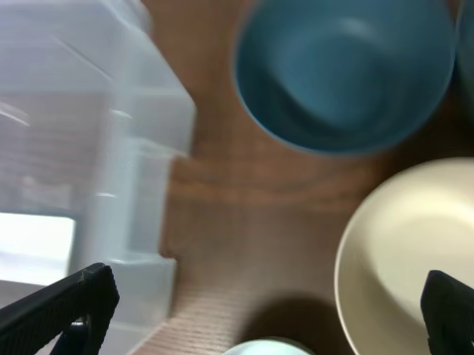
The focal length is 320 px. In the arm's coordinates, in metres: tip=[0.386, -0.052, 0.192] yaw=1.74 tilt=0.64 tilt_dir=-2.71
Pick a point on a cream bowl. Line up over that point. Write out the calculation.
Cream bowl: at (455, 258)
Spot straight below the gripper: (307, 257)
Gap right in the image ≈ 0.120 m
Gap up in the image ≈ 0.002 m
Image right, in the arm's axes = (cos(yaw), sin(yaw)) = (cos(1.74), sin(1.74)) = (-0.168, 0.986)
Image up, in the arm's axes = (-sin(yaw), cos(yaw)) = (-0.986, -0.168)
Move = gap right × image right + gap up × image up = 0.120 × (-0.168, 0.986) + 0.002 × (-0.986, -0.168) = (-0.022, 0.118) m
Target = tip + move = (0.386, -0.052) + (-0.022, 0.118) = (0.364, 0.066) m
Distance to move = √((-0.022)² + 0.118²) = 0.120 m
Lined up before moving (within 0.02 m)? 0.120 ≥ 0.02, so no
